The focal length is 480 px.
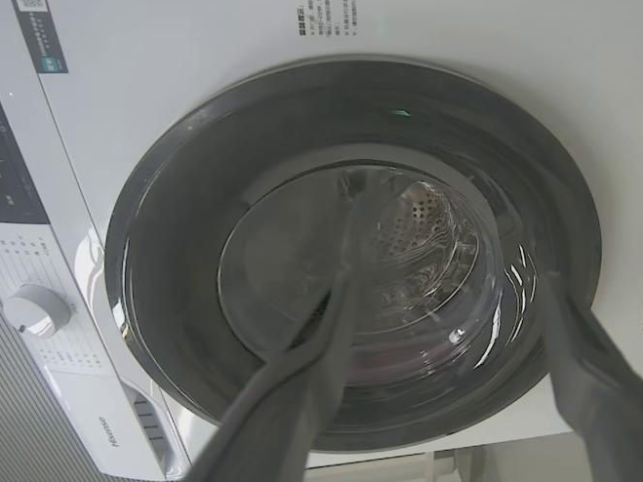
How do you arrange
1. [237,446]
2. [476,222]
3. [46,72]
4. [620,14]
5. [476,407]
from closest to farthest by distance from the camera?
1. [237,446]
2. [620,14]
3. [46,72]
4. [476,222]
5. [476,407]

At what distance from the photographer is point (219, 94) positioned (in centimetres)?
38.9

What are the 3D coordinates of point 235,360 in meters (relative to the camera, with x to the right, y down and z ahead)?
(-0.091, 0.131, 0.558)

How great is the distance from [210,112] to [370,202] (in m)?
0.187

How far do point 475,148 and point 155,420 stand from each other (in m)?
0.506

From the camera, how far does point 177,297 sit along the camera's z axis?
0.503 metres

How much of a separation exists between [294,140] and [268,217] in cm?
11.1

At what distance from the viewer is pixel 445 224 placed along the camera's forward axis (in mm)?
520

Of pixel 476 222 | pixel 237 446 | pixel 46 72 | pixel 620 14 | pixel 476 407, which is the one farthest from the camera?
pixel 476 407

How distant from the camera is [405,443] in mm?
592

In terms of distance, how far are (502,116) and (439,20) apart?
0.094 m

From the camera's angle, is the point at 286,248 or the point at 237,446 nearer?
the point at 237,446

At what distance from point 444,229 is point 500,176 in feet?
0.384

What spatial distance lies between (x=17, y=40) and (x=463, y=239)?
1.392 feet

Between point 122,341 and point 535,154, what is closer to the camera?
point 535,154

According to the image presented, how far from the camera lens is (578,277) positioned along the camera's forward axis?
0.451 m

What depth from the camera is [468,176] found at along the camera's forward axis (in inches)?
16.96

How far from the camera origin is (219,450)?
0.232 ft

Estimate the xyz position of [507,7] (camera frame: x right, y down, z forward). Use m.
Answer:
(0.151, -0.194, 0.375)

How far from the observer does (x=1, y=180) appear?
491 millimetres

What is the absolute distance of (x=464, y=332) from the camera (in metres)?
0.570

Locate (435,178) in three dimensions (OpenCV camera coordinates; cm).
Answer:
(10.5, -6.0, 44.3)

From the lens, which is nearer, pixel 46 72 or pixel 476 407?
pixel 46 72
